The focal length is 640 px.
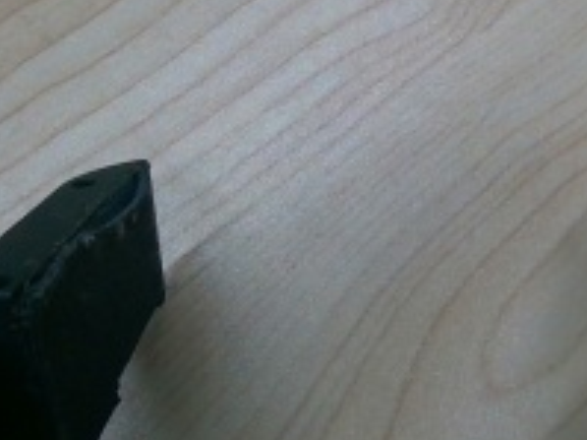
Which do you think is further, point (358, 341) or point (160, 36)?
point (160, 36)

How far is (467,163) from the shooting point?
107mm

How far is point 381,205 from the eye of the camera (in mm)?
105

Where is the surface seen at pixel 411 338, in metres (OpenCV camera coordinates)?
(0.018, 0.018, 0.096)

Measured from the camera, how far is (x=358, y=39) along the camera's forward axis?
12.0 cm

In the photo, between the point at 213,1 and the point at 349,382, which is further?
the point at 213,1

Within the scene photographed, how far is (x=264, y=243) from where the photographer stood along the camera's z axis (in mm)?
104

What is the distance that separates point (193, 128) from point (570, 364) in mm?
73

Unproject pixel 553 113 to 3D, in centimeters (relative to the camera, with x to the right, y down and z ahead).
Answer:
(4.6, -1.9, 11.0)

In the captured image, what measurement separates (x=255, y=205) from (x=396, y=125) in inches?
1.12

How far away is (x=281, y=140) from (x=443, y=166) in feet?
0.09

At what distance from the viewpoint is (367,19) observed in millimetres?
121

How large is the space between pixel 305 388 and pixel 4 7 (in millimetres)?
94

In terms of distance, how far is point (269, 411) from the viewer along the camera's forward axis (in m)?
0.10

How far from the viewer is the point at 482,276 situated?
0.322 feet

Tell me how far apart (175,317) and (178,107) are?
0.123 ft

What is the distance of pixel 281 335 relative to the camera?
100 millimetres

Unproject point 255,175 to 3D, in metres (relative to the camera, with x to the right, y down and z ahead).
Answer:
(-0.006, -0.007, 0.109)

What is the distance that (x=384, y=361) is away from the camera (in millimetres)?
95

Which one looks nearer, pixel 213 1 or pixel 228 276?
pixel 228 276

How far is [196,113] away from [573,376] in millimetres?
76
